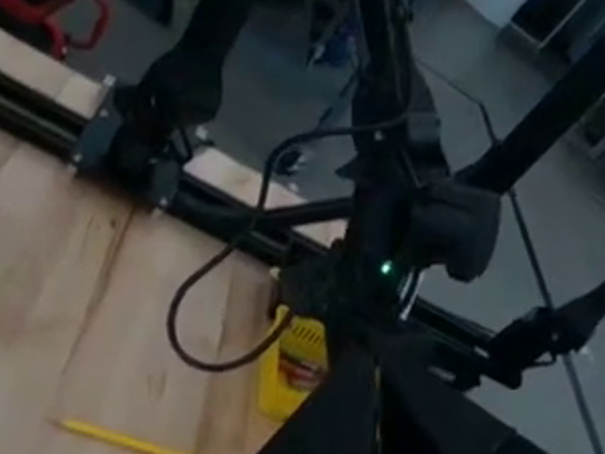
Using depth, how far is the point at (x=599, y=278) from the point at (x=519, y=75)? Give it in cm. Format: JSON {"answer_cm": 236.0}
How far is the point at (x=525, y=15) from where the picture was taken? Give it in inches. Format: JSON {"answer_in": 225.2}
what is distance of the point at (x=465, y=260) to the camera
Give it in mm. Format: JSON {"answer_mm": 556}
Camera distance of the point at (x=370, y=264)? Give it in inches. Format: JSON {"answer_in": 23.2}
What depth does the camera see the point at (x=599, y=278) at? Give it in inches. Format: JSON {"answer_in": 158.5}
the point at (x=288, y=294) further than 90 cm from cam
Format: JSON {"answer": false}
